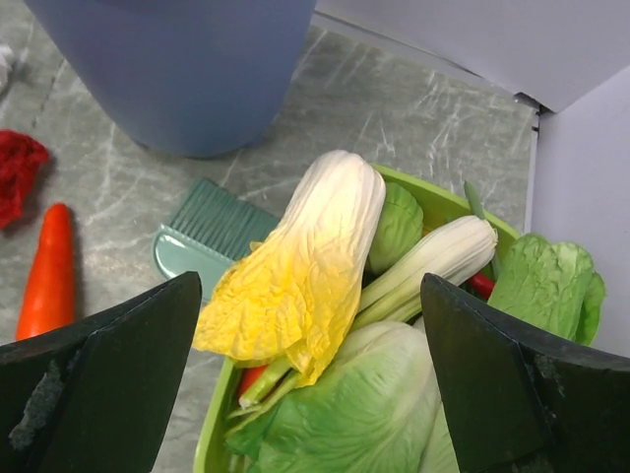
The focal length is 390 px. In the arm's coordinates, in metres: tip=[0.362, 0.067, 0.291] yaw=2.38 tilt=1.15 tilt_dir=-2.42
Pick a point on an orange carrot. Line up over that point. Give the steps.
Orange carrot: pixel (49, 295)
Going straight down, the gripper lands at: (280, 306)
Gap right in the picture ≈ -0.198 m
Gap up in the picture ≈ 0.016 m
Picture right, in the arm's axes = (cos(yaw), sin(yaw)) = (cos(2.38), sin(2.38)) = (-0.724, 0.690)
Picture up, in the arm's axes = (-sin(yaw), cos(yaw)) = (-0.690, -0.724)
Move = gap right · picture right + gap up · picture up = -0.198 · (-0.724, 0.690) + 0.016 · (-0.690, -0.724) = (0.132, -0.148) m
Target = tip + move = (0.362, 0.067) + (0.132, -0.148) = (0.494, -0.081) m
Distance to move = √(0.132² + (-0.148)²) = 0.198 m
Lined up before the move (within 0.02 m)? 0.198 ≥ 0.02, so no
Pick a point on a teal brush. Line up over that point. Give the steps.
Teal brush: pixel (209, 234)
Going straight down, the gripper lands at: (280, 306)
Gap right in the picture ≈ -0.064 m
Gap up in the picture ≈ 0.089 m
Picture right, in the arm's axes = (cos(yaw), sin(yaw)) = (cos(2.38), sin(2.38)) = (-0.724, 0.690)
Picture up, in the arm's axes = (-sin(yaw), cos(yaw)) = (-0.690, -0.724)
Move = gap right · picture right + gap up · picture up = -0.064 · (-0.724, 0.690) + 0.089 · (-0.690, -0.724) = (-0.015, -0.109) m
Target = tip + move = (0.362, 0.067) + (-0.015, -0.109) = (0.347, -0.042) m
Distance to move = √((-0.015)² + (-0.109)²) = 0.110 m
Lined up before the move (within 0.02 m)? 0.110 ≥ 0.02, so no
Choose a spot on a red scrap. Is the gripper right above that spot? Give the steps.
Red scrap: pixel (23, 155)
Going straight down, the gripper lands at: (280, 306)
Gap right in the picture ≈ -0.247 m
Gap up in the picture ≈ 0.152 m
Picture right, in the arm's axes = (cos(yaw), sin(yaw)) = (cos(2.38), sin(2.38)) = (-0.724, 0.690)
Picture up, in the arm's axes = (-sin(yaw), cos(yaw)) = (-0.690, -0.724)
Move = gap right · picture right + gap up · picture up = -0.247 · (-0.724, 0.690) + 0.152 · (-0.690, -0.724) = (0.074, -0.280) m
Target = tip + move = (0.362, 0.067) + (0.074, -0.280) = (0.436, -0.213) m
Distance to move = √(0.074² + (-0.280)²) = 0.290 m
Lined up (within 0.02 m)? 0.290 ≥ 0.02, so no
